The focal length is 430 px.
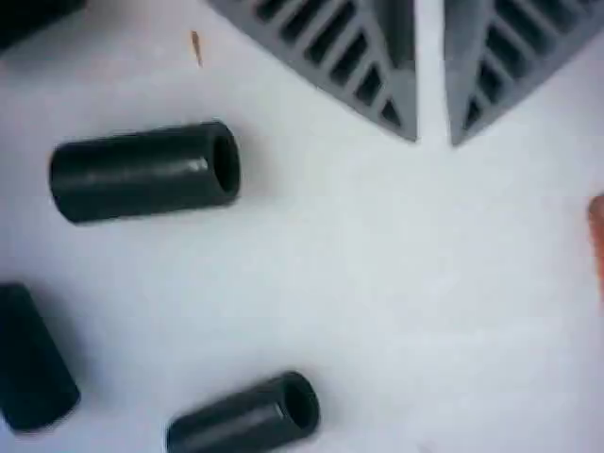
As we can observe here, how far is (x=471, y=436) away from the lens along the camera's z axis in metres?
0.168

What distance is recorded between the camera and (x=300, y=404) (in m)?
0.165

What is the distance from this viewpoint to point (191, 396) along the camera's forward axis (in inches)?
6.81

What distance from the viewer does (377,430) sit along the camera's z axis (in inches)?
6.61

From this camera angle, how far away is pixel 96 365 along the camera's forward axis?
179 millimetres

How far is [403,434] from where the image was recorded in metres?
0.167

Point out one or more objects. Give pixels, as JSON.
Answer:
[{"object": "sleeve", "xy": [142, 174]}]

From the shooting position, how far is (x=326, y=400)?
0.566 ft
